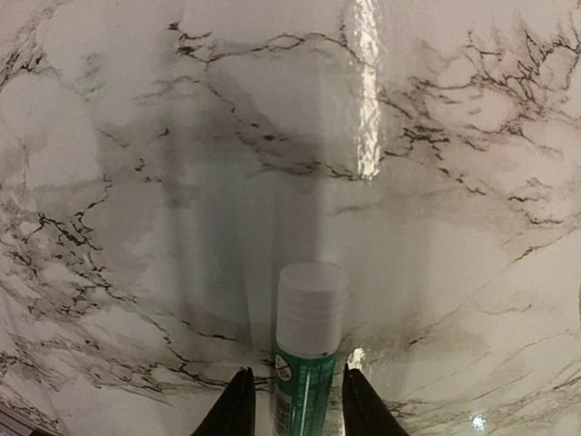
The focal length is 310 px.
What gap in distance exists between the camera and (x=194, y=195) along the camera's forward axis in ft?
0.300

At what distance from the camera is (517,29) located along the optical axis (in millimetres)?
70

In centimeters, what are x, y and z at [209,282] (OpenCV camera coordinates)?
(-2.9, 1.9, 9.8)

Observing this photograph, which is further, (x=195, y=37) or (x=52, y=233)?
(x=52, y=233)

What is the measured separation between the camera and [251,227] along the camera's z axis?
9.3cm

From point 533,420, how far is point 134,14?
26.0cm

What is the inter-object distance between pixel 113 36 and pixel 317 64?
7.2cm

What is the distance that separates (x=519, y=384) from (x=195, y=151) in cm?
16.7

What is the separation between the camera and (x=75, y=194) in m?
0.094

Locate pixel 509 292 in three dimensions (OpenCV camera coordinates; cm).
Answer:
(7.9, 2.5, 9.3)

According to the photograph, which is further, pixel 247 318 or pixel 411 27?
pixel 247 318

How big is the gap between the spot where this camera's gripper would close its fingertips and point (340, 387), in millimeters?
23

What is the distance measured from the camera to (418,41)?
0.248 feet

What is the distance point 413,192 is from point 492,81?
0.046 meters

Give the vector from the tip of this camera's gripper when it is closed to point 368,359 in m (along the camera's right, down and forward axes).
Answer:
(0.025, -0.004, 0.009)

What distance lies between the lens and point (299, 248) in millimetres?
93

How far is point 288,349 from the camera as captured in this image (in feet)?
0.285

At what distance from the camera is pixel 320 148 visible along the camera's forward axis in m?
0.086

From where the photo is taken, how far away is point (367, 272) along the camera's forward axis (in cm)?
9.4

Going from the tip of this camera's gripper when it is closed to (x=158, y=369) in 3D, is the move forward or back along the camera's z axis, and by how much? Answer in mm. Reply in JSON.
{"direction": "forward", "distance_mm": 18}

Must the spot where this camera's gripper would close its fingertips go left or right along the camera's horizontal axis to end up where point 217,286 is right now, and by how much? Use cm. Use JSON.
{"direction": "left", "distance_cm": 2.7}

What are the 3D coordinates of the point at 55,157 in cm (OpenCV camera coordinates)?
(-9.3, -2.6, 9.1)

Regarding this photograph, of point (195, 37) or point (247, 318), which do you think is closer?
point (195, 37)

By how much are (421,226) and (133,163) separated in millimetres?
94

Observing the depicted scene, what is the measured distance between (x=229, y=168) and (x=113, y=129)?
0.044 meters
